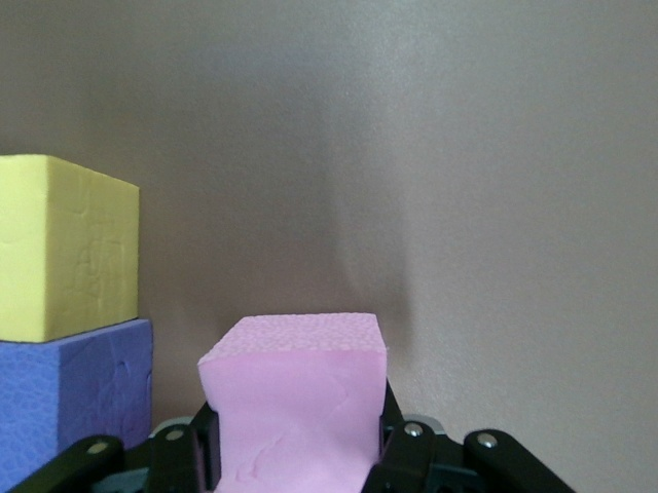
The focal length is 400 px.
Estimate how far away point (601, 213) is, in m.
0.185
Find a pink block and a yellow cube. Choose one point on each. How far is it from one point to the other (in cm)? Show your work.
Pink block: pixel (293, 384), depth ~ 12.0 cm
Yellow cube: pixel (69, 218), depth ~ 14.3 cm
Gap in the image plane ~ 9.9 cm
Depth gap = 14.3 - 12.0 = 2.3 cm
Distance = sqrt(gap in the image plane**2 + depth gap**2) = sqrt(9.9**2 + 2.3**2) = 10.2 cm
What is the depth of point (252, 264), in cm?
19.0
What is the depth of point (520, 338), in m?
0.185
